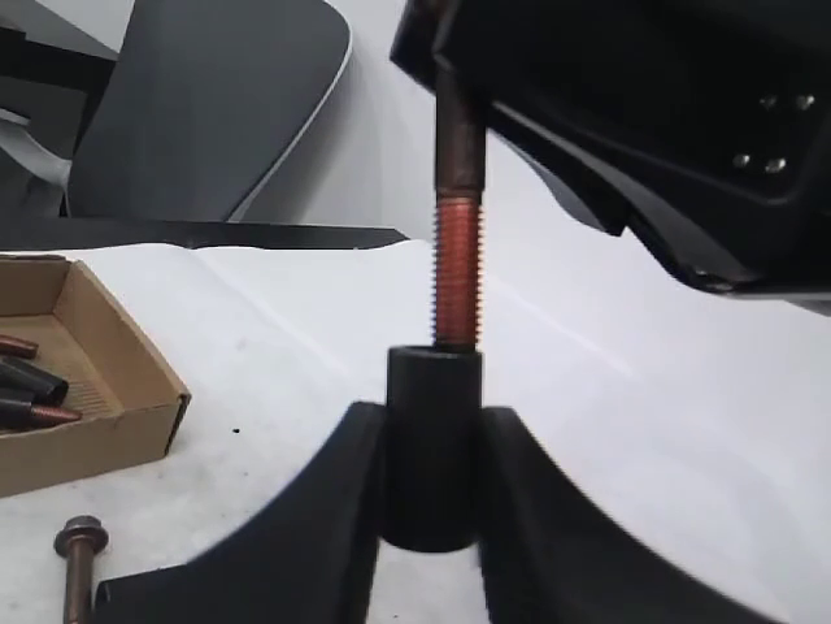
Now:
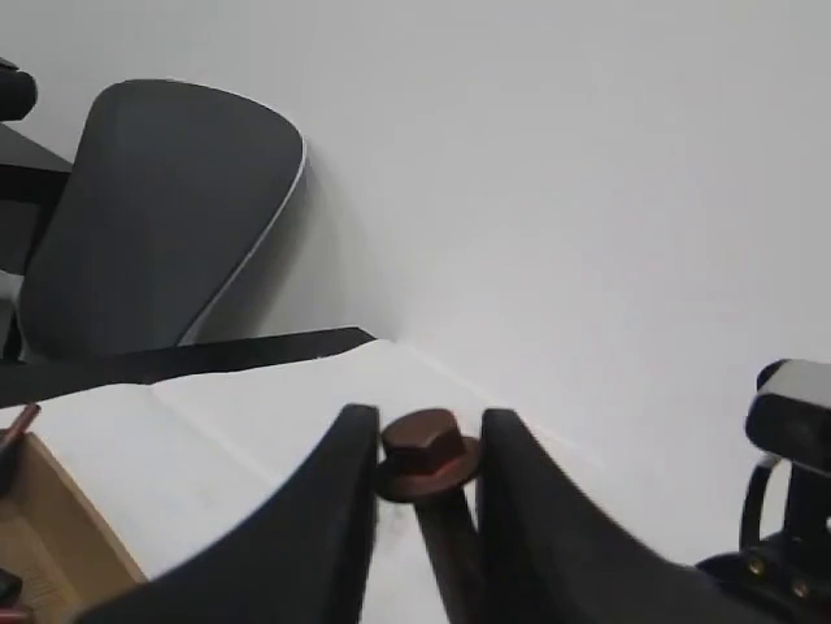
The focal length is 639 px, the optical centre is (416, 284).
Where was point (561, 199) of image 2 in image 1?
hidden
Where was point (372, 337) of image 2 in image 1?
[406, 237]
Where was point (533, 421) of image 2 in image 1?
[565, 326]
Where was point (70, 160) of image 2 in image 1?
[116, 49]
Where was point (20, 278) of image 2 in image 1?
[68, 162]
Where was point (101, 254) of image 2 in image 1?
[146, 140]
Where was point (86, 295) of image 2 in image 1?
[131, 181]
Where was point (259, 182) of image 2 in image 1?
[304, 72]
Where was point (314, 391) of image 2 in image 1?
[351, 275]
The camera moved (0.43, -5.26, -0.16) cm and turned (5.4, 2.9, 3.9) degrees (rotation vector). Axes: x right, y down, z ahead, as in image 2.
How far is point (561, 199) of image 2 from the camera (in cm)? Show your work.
Same point in image 1: hidden, so can't triangulate
Estimated depth ≈ 74.2 cm
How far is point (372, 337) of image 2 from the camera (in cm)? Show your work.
Same point in image 1: (406, 237)
Lens distortion: small
Corrected for the turn = (406, 237) rotated by (-5.4, -2.9, -3.9) degrees = (373, 299)
Disparity in y = 299 - 337 = -38 px
Pixels from centre = 299 - 284 = 15 px
Depth = (focal length · move down - pixels from centre · move ahead) / disparity = (639 · (-5.26) - 15 · (-0.16)) / (-38) = (-3361.14 - (-2.4)) / (-38) = -3358.74 / (-38) = 88.4 cm
